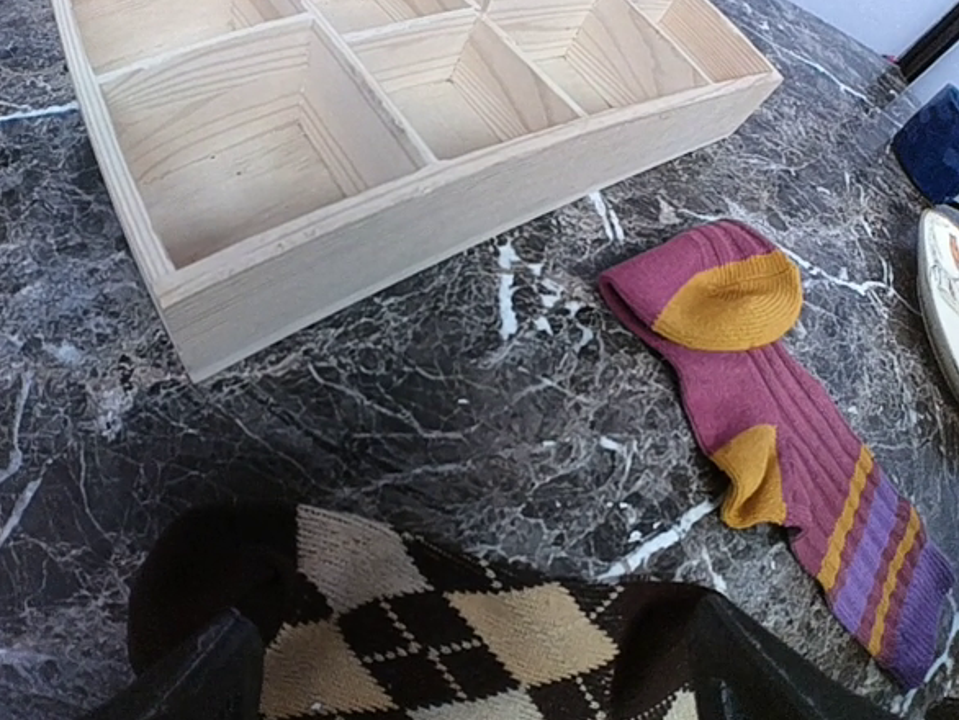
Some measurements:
Q1. Could you tell me how far to the left or right the fabric near (766, 421) is from the fingers? I need it in cm. Digits only. Count right as positive.
A1. +12.2

Q2. How deep is the fabric near (766, 421) relative to the fingertips, in the gripper's pointing direction? I need it in cm. Digits only.
A2. 11.4

Q3. To get the tool pointing straight at the wooden divided tray near (316, 123), which way do I go and by how much? I need it in cm. Digits only. Positive means right and up.
A3. -5.5, +8.2

Q4. Along the tool's pointing axis, how far past the tip is the wooden divided tray near (316, 123)? I need it in cm. Digits only.
A4. 14.1

